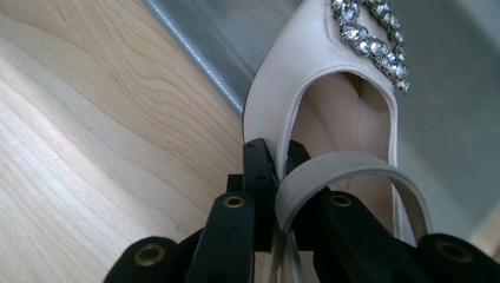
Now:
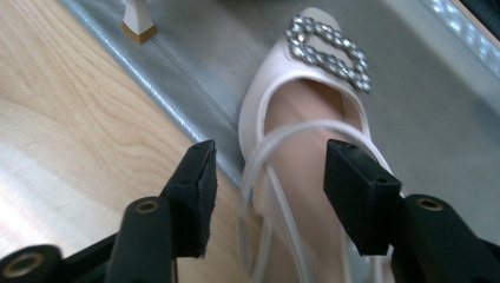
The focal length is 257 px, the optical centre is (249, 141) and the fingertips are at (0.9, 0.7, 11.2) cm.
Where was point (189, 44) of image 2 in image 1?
out of view
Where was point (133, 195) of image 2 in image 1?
[154, 123]
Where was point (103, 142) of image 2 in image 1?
[128, 74]
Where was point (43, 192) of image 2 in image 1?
[78, 114]
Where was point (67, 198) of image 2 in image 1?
[98, 120]
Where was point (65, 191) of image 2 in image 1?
[96, 114]
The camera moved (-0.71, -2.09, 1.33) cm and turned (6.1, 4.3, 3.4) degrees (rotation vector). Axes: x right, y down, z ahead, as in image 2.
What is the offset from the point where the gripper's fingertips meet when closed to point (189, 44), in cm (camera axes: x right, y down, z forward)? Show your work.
In image 1: out of view, so can't triangulate
Estimated depth ≈ 17.4 cm
Right of the camera = (x - centre x) * depth / focal length = (189 - 249) * 17.4 / 257 = -4.1 cm
Down from the camera = (y - centre y) * depth / focal length = (44 - 141) * 17.4 / 257 = -6.6 cm
Offset = (right, down, depth) - fingertips = (-4.1, -6.6, 17.4) - (0.9, 0.7, 11.2) = (-5.0, -7.3, 6.2) cm
Between the fingers? no
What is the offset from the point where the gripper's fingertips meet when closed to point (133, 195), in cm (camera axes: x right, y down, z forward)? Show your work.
In image 1: (154, 123)
Lens distortion: small
Corrected for the turn = (154, 123) rotated by (-6.1, -4.3, -3.4) degrees = (131, 157)
Shift in y = 157 - 195 = -38 px
Pixels from centre = 157 - 141 = 16 px
Depth = (focal length * move down - pixels from centre * move ahead) / shift = (257 * (-2.09) - 16 * 1.33) / (-38) = (-537.13 - 21.28) / (-38) = -558.41 / (-38) = 14.7 cm
Right of the camera = (x - centre x) * depth / focal length = (133 - 249) * 14.7 / 257 = -6.6 cm
Down from the camera = (y - centre y) * depth / focal length = (195 - 141) * 14.7 / 257 = 3.1 cm
Offset = (right, down, depth) - fingertips = (-6.6, 3.1, 14.7) - (0.9, 0.7, 11.2) = (-7.5, 2.4, 3.5) cm
Between the fingers? no
